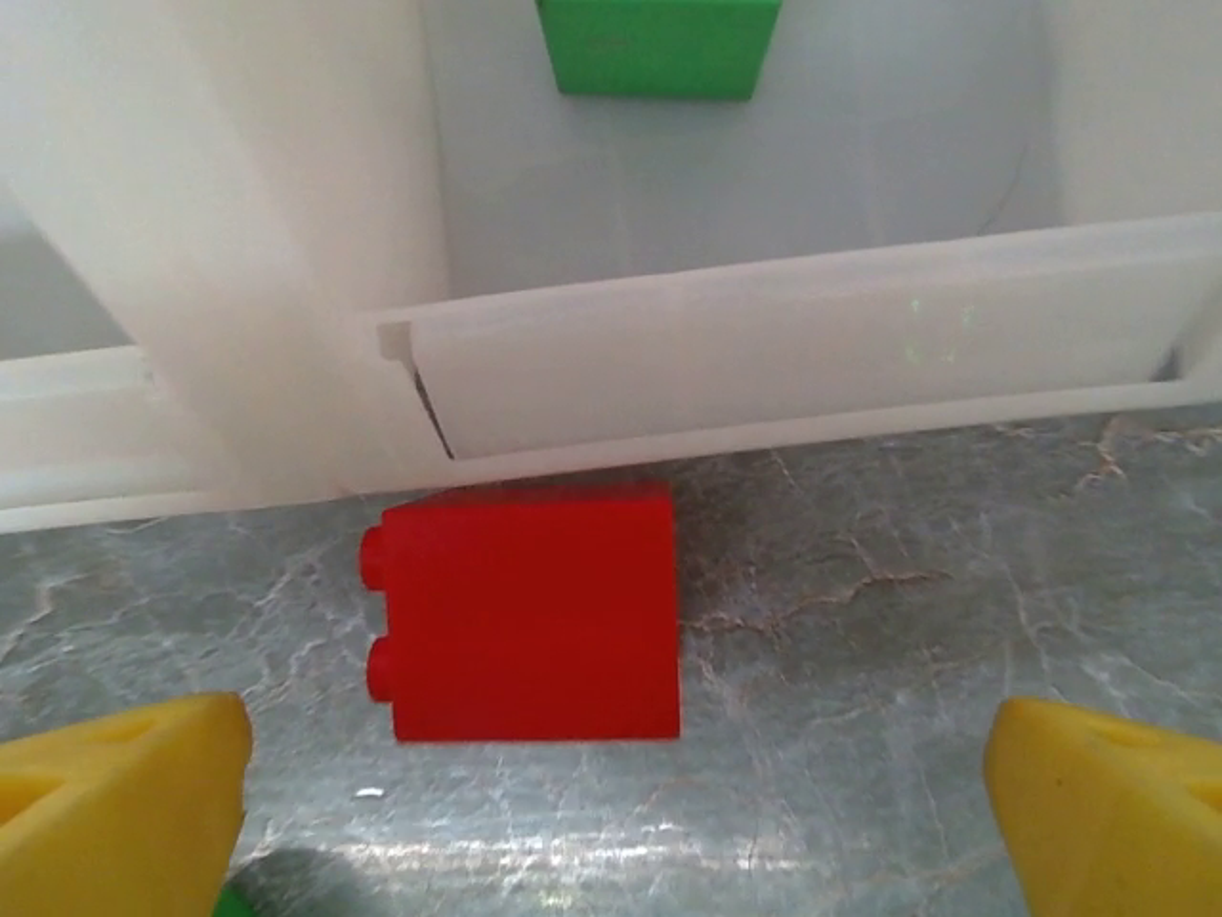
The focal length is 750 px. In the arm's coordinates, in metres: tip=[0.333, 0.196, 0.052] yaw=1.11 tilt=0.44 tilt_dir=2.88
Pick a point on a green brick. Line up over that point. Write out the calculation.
Green brick: pixel (655, 44)
Where the gripper would land: (624, 723)
Error right in the picture ≈ 0.004 m
Error up in the picture ≈ 0.093 m
Picture right, in the arm's axes = (cos(yaw), sin(yaw)) = (cos(1.11), sin(1.11)) = (0.445, 0.896)
Picture up, in the arm's axes = (-sin(yaw), cos(yaw)) = (-0.896, 0.445)
Move = error right × picture right + error up × picture up = 0.004 × (0.445, 0.896) + 0.093 × (-0.896, 0.445) = (-0.082, 0.045) m
New position = tip + move = (0.333, 0.196) + (-0.082, 0.045) = (0.251, 0.241) m
Distance to move = √((-0.082)² + 0.045²) = 0.094 m
Lined up before the move (within 0.02 m)? 0.094 ≥ 0.02, so no
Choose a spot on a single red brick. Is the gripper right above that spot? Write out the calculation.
Single red brick: pixel (529, 612)
Where the gripper would land: (624, 723)
Error right in the picture ≈ -0.012 m
Error up in the picture ≈ 0.014 m
Picture right, in the arm's axes = (cos(yaw), sin(yaw)) = (cos(1.11), sin(1.11)) = (0.445, 0.896)
Picture up, in the arm's axes = (-sin(yaw), cos(yaw)) = (-0.896, 0.445)
Move = error right × picture right + error up × picture up = -0.012 × (0.445, 0.896) + 0.014 × (-0.896, 0.445) = (-0.018, -0.005) m
New position = tip + move = (0.333, 0.196) + (-0.018, -0.005) = (0.315, 0.191) m
Distance to move = √((-0.018)² + (-0.005)²) = 0.019 m
Lined up (within 0.02 m)? 0.019 < 0.02, so yes
